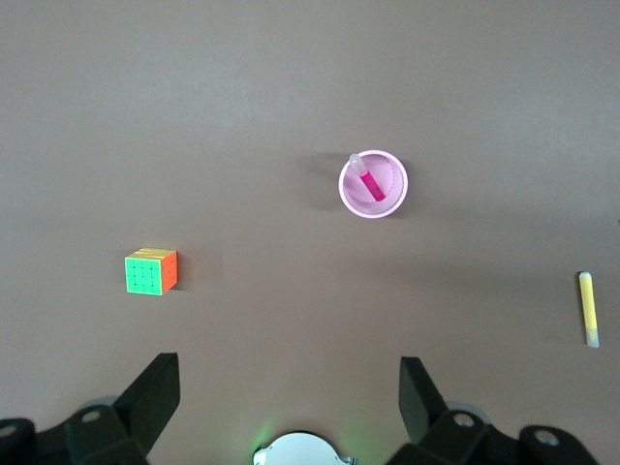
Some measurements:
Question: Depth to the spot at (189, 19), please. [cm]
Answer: Around 55.4 cm.

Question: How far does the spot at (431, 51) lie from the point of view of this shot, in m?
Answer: Around 0.537 m.

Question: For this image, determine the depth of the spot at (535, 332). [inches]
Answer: Around 24.6 in.

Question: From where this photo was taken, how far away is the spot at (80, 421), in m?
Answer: Around 0.102 m.

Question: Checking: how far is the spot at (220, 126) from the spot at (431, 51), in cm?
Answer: Around 33.3 cm.

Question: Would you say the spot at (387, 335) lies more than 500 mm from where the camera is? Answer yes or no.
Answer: Yes.

